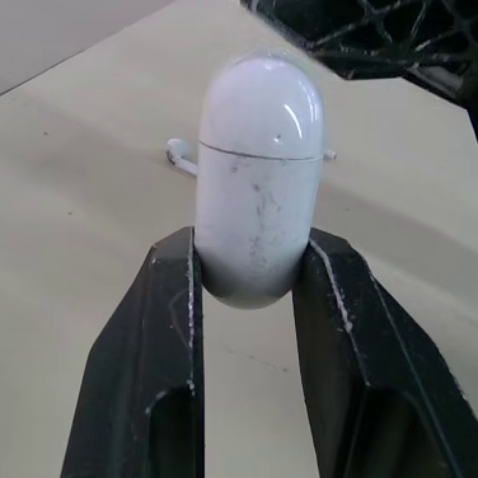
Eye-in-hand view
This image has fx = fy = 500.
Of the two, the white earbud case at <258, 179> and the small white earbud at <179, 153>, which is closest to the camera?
The white earbud case
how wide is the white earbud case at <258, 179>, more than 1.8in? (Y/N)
N
